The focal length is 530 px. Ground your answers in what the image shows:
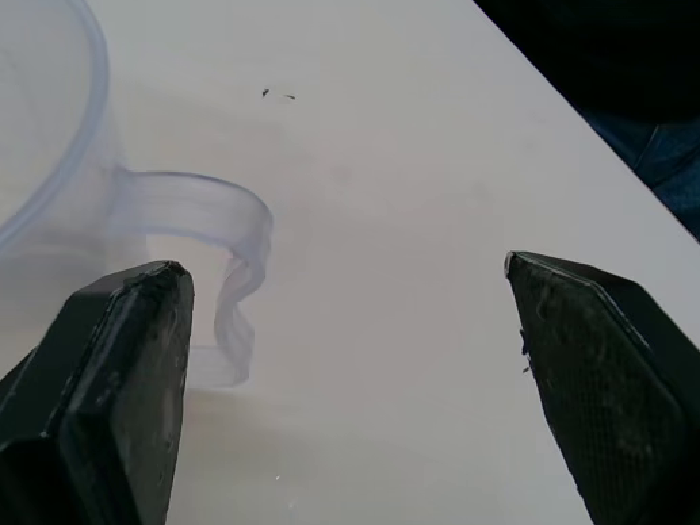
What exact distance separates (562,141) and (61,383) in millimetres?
253

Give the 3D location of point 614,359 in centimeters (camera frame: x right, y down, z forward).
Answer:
(3.3, 1.2, 6.9)

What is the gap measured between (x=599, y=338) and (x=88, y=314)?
0.219ft

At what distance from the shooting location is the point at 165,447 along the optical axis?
7.4cm

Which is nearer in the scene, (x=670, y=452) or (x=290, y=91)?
(x=670, y=452)

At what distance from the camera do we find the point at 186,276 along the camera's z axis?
0.09 m

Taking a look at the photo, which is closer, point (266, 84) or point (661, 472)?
point (661, 472)

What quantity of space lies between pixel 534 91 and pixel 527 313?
0.22 meters

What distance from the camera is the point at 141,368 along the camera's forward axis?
6.4 centimetres

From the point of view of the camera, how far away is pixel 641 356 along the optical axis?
64 mm

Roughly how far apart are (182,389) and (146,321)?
0.069ft

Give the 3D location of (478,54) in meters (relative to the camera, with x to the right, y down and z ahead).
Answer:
(0.069, -0.111, 0.290)

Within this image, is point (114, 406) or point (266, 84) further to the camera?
point (266, 84)

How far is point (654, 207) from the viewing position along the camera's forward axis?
0.803ft

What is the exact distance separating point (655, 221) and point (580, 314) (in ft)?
0.64

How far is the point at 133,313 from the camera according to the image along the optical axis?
0.222 ft

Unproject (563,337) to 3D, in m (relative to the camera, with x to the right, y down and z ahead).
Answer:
(0.032, 0.011, 0.082)

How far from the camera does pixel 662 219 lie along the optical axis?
0.24 metres

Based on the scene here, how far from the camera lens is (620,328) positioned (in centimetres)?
6.8

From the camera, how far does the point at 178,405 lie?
8.3 cm

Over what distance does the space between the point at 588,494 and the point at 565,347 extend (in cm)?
2.1
